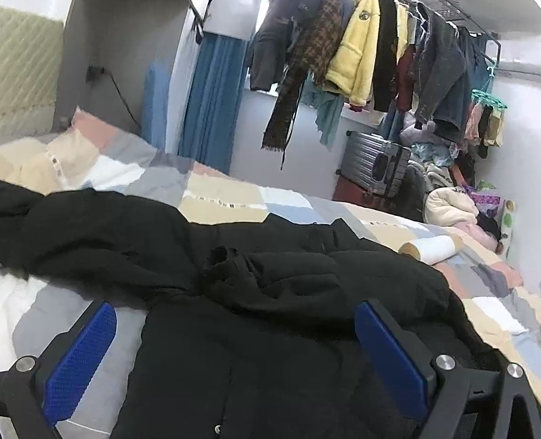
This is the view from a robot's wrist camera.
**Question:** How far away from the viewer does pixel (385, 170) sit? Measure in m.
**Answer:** 1.956 m

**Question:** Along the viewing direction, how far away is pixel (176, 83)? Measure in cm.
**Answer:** 139.1 cm

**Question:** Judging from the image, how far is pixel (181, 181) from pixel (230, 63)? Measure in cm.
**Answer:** 154.7 cm

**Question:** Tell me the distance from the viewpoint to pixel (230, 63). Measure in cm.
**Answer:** 193.8 cm

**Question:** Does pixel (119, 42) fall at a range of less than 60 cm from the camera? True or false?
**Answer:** false

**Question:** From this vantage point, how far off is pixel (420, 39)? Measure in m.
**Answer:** 1.400 m

